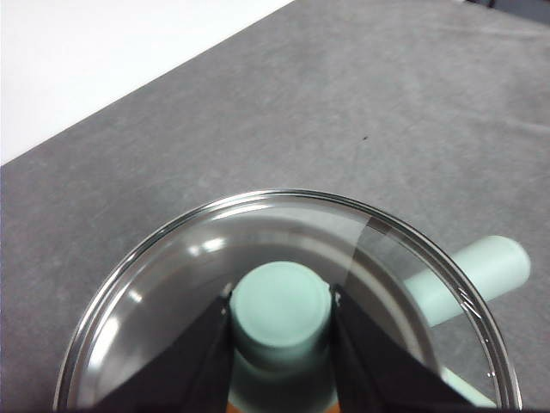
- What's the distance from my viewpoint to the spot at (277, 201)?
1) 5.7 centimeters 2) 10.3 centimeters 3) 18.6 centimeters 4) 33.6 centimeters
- 3)
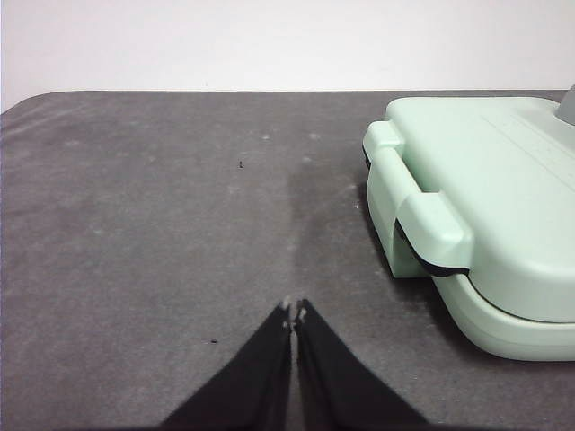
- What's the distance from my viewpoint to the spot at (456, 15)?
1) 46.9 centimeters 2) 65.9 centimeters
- 2)
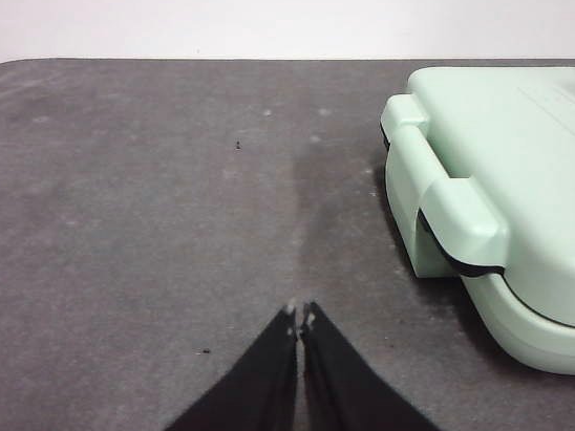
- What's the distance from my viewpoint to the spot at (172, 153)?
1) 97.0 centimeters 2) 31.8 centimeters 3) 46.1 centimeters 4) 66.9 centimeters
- 3)
